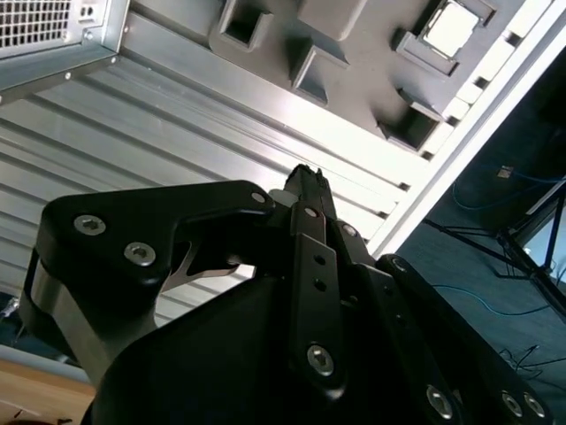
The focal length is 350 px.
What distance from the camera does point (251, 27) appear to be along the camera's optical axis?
28.4 centimetres

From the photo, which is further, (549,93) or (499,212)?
(499,212)

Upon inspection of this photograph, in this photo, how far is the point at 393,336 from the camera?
7.7 cm

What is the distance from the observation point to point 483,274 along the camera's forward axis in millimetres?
1544

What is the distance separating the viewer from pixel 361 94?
31.9 cm

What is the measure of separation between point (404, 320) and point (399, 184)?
1.027ft

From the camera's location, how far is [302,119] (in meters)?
0.34

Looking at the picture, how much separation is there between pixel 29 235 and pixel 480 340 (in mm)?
489

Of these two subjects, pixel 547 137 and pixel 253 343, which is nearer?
pixel 253 343

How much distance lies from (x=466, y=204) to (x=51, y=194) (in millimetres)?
1375

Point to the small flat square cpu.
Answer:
(451, 27)

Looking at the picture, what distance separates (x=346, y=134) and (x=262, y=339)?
30.0 cm

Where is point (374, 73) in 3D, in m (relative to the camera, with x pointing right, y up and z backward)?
(0.082, 0.122, -0.308)

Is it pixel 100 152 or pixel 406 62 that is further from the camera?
pixel 100 152

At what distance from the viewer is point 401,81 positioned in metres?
0.31

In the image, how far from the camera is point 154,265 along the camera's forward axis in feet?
0.24

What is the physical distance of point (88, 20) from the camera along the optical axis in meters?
0.27

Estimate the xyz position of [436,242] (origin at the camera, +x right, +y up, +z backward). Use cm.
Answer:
(64.4, -13.1, -145.6)
